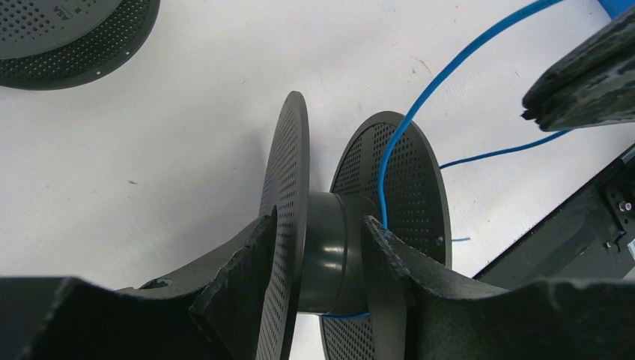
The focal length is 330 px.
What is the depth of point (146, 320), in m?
0.046
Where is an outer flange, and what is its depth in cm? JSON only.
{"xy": [292, 226], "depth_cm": 12.7}
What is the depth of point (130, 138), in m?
0.284
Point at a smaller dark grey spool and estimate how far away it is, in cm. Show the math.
Position in the image: (332, 290)
Opposite edges: (333, 314), (344, 195)
Apparent size = sqrt((344 - 333)**2 + (314 - 195)**2) = 120 px
Real size ~ 6.4 cm
Depth = focal length * real size / apparent size = 330 * 6.4 / 120 = 17.6 cm
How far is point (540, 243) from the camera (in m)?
0.395
